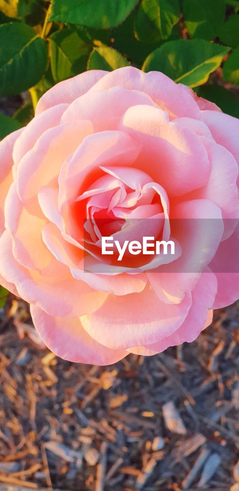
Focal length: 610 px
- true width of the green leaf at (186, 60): 2.6 cm
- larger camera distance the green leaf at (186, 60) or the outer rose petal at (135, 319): the green leaf
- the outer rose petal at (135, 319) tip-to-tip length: 4.8 cm
